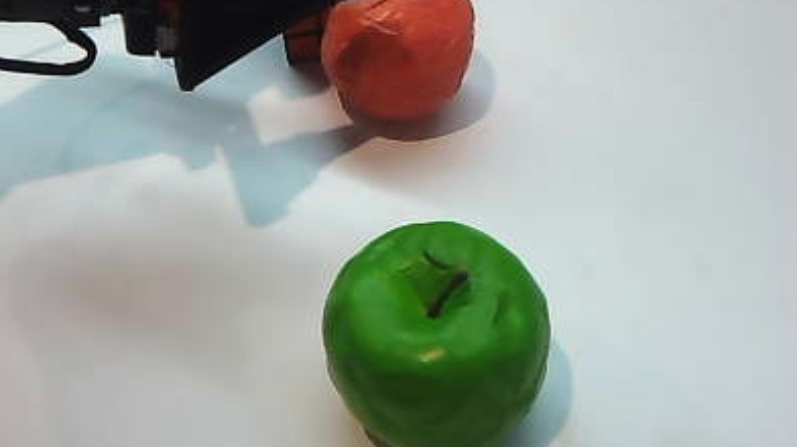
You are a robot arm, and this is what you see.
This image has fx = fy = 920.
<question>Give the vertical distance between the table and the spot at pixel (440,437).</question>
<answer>About 3.9 cm</answer>
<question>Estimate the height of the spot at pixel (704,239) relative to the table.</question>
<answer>About 0.0 cm</answer>
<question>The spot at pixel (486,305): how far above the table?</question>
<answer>About 6.9 cm</answer>
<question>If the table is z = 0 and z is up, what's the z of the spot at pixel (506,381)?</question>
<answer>About 5.7 cm</answer>
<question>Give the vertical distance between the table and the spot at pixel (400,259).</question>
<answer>About 6.7 cm</answer>
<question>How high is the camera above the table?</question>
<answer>About 33.9 cm</answer>
